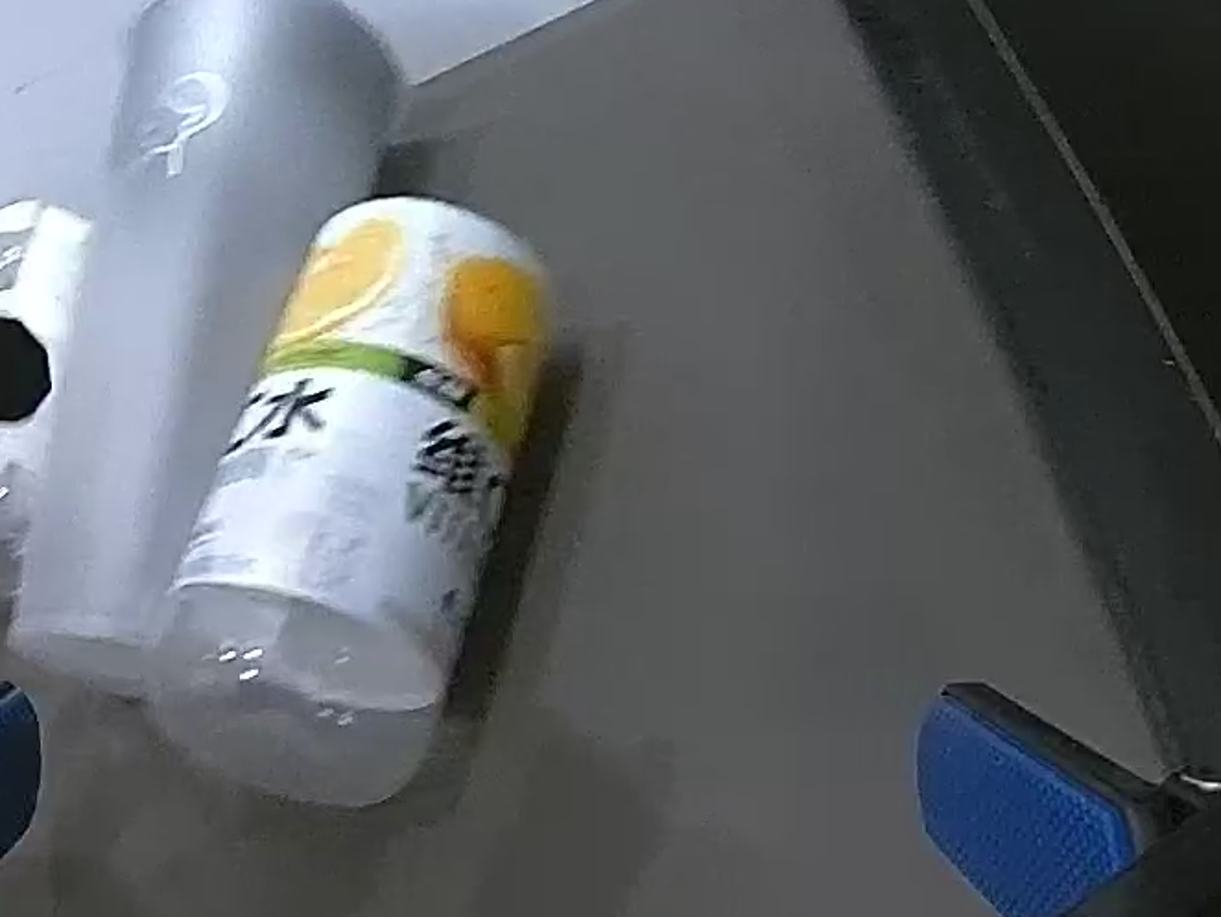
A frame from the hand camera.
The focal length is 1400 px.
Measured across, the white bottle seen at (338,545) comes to 5.7 centimeters.
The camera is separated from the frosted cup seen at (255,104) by 35.2 centimeters.
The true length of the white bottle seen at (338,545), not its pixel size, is 13.2 centimeters.
